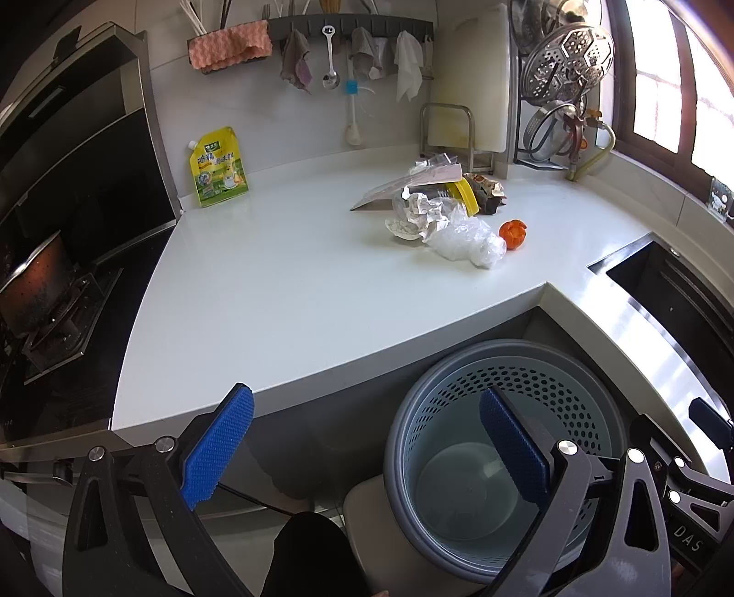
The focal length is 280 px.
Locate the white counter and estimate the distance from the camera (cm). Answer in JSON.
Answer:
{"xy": [285, 285], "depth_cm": 29.7}

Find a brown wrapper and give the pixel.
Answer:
(489, 193)

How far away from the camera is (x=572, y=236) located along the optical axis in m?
0.356

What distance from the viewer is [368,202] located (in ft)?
1.375

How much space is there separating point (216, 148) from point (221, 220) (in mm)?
221

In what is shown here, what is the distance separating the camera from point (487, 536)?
0.969 feet

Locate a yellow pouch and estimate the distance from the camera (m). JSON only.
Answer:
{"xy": [218, 168], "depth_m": 0.533}

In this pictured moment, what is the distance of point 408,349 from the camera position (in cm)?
24.0

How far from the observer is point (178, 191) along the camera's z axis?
21.06 inches

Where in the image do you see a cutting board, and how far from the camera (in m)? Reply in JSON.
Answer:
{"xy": [473, 78], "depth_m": 0.440}

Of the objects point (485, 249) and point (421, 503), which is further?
point (421, 503)

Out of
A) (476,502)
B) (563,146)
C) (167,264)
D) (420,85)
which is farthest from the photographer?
(420,85)

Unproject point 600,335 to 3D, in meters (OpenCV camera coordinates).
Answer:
(0.243, 0.029, 0.217)

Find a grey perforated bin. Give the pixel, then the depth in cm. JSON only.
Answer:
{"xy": [458, 482], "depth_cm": 36.3}

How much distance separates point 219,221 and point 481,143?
56.7 centimetres

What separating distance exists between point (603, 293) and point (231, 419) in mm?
380

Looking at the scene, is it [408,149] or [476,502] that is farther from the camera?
[408,149]

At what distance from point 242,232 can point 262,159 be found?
29.7 cm

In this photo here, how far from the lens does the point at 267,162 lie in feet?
1.950

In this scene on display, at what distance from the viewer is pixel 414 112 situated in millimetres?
631

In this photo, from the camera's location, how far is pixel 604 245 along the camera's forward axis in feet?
1.111

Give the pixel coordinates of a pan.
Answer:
(41, 294)

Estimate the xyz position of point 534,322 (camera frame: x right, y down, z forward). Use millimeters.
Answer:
(228, 20, 334)
